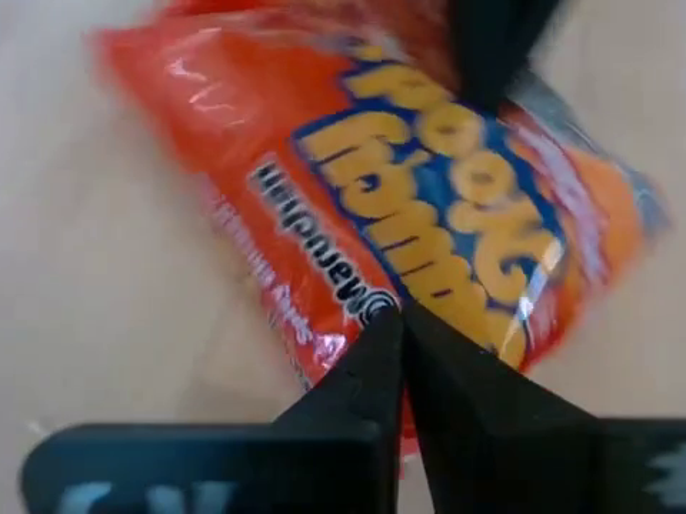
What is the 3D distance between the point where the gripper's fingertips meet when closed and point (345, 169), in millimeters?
42

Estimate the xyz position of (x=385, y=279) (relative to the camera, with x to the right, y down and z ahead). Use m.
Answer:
(0.010, 0.005, 0.104)

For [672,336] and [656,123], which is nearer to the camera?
[672,336]

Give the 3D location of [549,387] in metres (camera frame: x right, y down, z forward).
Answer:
(0.056, 0.036, 0.125)

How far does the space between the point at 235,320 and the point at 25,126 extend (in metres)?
0.08

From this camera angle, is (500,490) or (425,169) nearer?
(500,490)

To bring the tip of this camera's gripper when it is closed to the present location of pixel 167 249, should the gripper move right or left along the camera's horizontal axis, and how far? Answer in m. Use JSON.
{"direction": "left", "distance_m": 0.057}

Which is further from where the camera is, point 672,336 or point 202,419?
point 672,336

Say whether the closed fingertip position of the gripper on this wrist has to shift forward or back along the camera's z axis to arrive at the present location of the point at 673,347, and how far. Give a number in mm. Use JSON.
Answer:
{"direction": "forward", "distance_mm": 29}

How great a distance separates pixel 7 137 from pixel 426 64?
112 mm

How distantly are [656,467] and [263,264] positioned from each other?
3.40 inches

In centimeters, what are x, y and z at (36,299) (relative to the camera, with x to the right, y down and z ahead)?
(-7.2, 1.0, 11.1)

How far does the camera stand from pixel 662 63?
0.18 meters

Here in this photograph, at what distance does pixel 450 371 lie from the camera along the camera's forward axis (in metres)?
0.07

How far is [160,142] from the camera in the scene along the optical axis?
12.5cm

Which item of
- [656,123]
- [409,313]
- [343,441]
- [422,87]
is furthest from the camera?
[656,123]

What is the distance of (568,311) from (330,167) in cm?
6.7

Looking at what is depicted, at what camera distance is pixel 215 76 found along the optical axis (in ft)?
0.40

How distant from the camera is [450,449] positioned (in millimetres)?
76

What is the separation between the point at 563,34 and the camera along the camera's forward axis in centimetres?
17.4

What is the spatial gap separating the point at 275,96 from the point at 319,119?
0.01 meters

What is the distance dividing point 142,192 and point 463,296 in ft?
0.28

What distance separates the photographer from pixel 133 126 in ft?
0.41

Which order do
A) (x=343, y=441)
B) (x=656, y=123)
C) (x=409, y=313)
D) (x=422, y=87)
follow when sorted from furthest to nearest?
(x=656, y=123) → (x=422, y=87) → (x=409, y=313) → (x=343, y=441)

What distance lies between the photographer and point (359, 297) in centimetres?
10.3

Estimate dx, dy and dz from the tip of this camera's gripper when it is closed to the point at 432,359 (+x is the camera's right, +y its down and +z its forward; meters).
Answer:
(0.002, -0.001, -0.028)

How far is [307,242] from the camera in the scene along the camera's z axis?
0.352 feet
